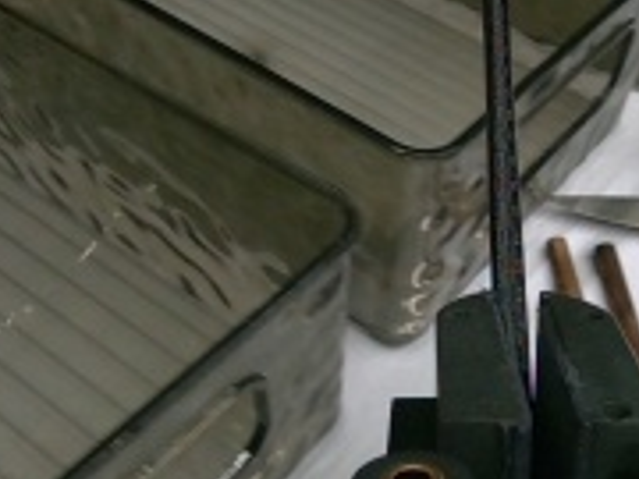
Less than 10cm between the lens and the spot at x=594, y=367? yes
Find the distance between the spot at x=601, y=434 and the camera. about 7.1cm
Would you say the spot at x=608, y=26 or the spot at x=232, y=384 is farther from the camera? the spot at x=608, y=26
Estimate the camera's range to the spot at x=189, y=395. about 13.5cm
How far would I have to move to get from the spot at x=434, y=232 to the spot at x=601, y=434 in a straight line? about 12.6cm
